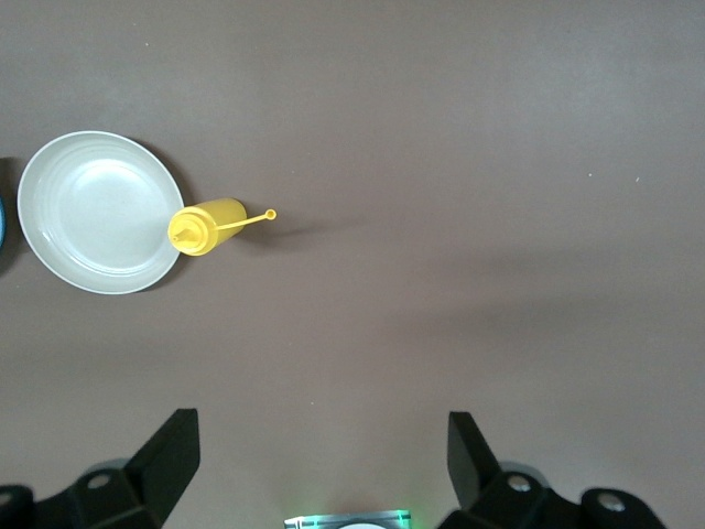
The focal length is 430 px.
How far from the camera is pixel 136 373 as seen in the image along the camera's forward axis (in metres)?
0.59

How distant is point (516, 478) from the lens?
106 millimetres

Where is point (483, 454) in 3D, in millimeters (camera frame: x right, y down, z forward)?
(36, 53, 118)

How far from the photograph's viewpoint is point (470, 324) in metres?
0.59

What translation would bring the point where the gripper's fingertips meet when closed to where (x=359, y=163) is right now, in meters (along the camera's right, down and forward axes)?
(0.016, -0.188, 0.368)

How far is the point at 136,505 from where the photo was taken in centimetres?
10.1

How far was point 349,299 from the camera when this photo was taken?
0.57 metres

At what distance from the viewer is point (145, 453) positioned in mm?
119

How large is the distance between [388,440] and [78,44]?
0.65m

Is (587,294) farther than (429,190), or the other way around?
(587,294)

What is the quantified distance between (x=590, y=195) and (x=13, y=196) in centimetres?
73.5

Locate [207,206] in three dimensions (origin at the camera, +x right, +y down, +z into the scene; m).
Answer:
(-0.148, -0.060, 0.428)

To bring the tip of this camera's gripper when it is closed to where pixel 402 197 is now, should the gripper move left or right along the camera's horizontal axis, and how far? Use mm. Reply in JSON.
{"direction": "right", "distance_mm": 71}

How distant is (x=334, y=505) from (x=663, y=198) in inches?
25.25

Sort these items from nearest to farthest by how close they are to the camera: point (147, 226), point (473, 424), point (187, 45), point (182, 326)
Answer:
point (473, 424), point (187, 45), point (147, 226), point (182, 326)

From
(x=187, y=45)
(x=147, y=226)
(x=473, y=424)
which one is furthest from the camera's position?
(x=147, y=226)

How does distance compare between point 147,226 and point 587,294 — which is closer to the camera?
point 147,226

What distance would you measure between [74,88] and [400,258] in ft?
1.46

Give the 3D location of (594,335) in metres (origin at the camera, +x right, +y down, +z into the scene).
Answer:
(0.339, 0.098, 0.600)

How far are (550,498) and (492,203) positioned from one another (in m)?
0.49

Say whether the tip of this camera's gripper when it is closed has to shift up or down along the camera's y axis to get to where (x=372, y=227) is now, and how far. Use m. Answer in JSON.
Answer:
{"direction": "up", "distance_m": 0.110}

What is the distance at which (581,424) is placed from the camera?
0.63m

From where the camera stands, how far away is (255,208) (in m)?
0.54

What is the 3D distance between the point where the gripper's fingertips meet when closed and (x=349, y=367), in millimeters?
442

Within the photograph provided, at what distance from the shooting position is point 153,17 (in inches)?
19.15

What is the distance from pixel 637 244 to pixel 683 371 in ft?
0.71

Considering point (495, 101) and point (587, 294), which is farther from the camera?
point (587, 294)
